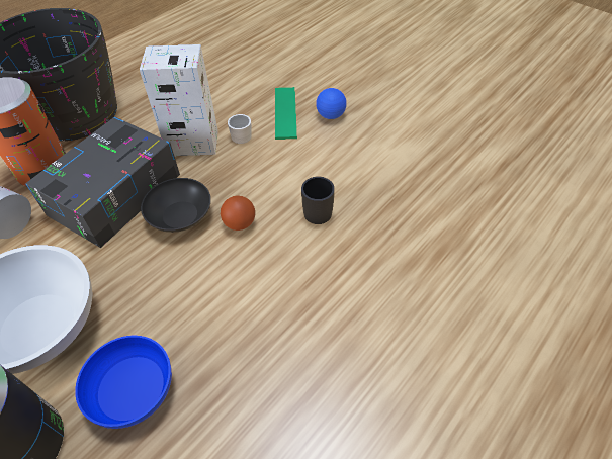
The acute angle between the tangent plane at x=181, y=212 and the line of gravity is 90°.
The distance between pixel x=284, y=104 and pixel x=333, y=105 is 8 centimetres.
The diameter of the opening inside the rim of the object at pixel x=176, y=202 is 8 centimetres.
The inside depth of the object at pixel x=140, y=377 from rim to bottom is 2 centimetres.
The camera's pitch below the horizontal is 52°.
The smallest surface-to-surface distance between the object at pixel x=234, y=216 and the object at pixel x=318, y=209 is 5 centimetres.
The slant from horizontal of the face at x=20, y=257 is 79°.
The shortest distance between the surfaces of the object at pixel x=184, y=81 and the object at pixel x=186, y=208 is 6 centimetres.
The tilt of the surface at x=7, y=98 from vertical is 89°.
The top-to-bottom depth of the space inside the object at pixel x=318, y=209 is 4 centimetres.
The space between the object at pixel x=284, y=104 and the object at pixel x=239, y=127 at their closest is 3 centimetres.
